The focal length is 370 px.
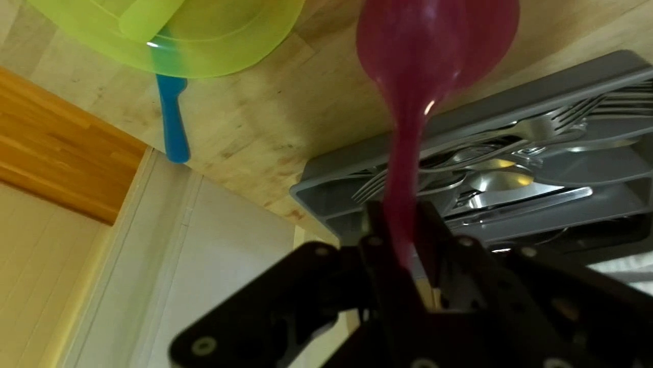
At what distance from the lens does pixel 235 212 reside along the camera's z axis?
6.828ft

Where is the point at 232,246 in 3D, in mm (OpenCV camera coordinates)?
(-513, 322, 1977)

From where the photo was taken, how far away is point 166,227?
1.761 metres

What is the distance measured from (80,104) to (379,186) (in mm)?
288

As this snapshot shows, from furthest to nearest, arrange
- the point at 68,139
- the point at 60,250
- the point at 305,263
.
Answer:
1. the point at 60,250
2. the point at 68,139
3. the point at 305,263

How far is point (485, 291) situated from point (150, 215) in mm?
1853

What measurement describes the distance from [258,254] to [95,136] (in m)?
0.980

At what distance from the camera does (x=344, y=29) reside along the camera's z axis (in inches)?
10.70

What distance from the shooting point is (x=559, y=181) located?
1.162 feet

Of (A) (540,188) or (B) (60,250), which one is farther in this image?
(B) (60,250)

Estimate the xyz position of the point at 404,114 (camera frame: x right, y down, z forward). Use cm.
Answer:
(3.1, -2.9, 15.4)

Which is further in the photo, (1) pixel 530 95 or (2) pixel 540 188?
(2) pixel 540 188

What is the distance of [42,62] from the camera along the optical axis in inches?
12.05

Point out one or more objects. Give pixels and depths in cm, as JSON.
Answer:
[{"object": "red spoon", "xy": [408, 127], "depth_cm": 15.5}]

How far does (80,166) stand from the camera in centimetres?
195.7

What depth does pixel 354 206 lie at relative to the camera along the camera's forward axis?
1.252 feet

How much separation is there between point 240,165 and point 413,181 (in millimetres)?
283

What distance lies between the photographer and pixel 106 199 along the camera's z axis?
2.215m
